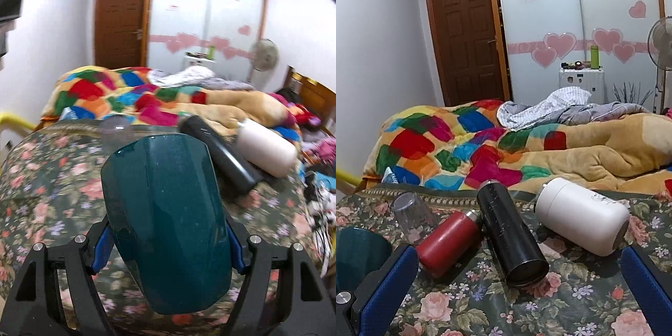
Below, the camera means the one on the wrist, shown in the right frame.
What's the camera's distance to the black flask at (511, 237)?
32.1cm or so.

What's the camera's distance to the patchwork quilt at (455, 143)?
95.2cm or so.

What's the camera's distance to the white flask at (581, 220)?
31.9cm or so.

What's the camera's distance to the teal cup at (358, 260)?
17.8cm or so.

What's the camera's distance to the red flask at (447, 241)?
34.0cm or so.

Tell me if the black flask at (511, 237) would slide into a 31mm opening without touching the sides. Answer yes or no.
No

